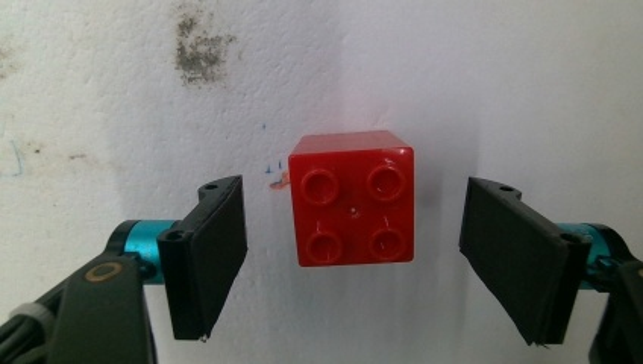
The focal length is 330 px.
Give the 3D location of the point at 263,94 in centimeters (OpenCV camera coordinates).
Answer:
(-2.0, -3.0, 11.2)

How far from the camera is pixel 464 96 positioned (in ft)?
0.357

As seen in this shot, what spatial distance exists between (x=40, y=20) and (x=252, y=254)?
10.9cm

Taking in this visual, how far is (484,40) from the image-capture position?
104mm

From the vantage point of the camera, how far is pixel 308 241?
0.081 meters

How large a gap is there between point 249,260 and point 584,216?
125 mm

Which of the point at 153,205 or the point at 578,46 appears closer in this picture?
the point at 578,46

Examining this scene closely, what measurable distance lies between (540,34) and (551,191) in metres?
0.053

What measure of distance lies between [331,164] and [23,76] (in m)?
0.119

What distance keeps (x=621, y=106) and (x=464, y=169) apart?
0.053 meters

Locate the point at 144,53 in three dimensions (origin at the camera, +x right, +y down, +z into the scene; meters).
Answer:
(-0.060, -0.044, 0.111)

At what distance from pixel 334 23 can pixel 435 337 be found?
12.5 cm

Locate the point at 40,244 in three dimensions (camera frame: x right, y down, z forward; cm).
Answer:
(-11.4, 2.5, 13.3)

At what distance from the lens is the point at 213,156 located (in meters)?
0.119

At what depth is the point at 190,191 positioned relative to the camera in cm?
12.3

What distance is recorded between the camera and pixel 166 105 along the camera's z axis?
11.5cm

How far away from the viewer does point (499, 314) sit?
0.129 meters

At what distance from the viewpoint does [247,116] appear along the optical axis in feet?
0.376

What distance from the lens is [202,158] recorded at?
0.392ft
